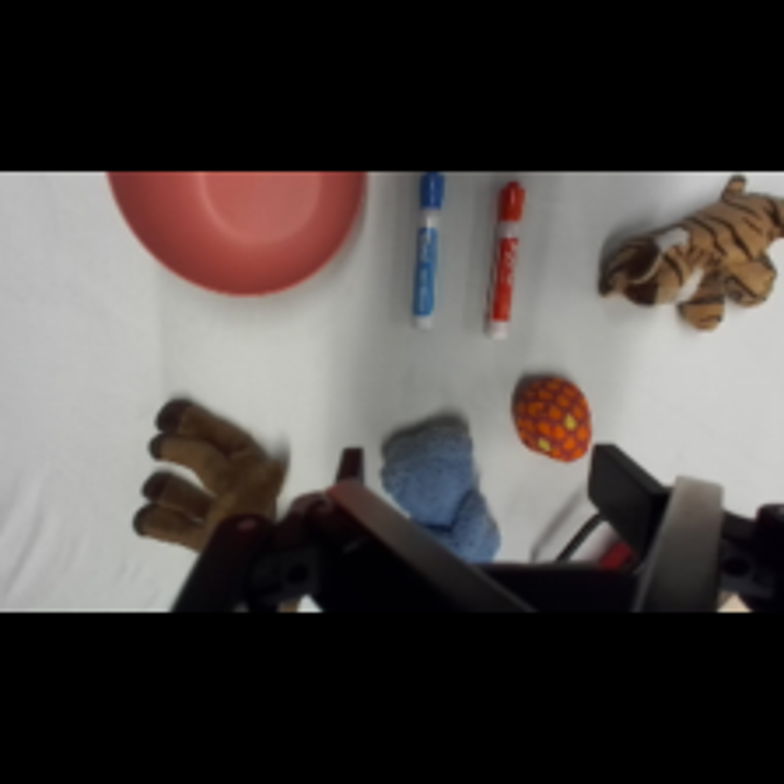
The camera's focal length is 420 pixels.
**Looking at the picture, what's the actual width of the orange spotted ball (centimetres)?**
About 5.4 centimetres, judging by the image.

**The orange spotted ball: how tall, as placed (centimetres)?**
It's 5.3 centimetres tall.

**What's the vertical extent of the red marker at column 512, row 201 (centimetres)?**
I'd say 1.6 centimetres.

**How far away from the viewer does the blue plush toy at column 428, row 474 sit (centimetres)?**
Looks like 34.8 centimetres.

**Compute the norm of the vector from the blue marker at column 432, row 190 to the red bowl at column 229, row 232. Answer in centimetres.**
My estimate is 16.6 centimetres.

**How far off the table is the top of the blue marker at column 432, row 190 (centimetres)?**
Its top is 1.7 centimetres up.

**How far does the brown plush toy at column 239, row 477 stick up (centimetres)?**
I'd say 4.9 centimetres.

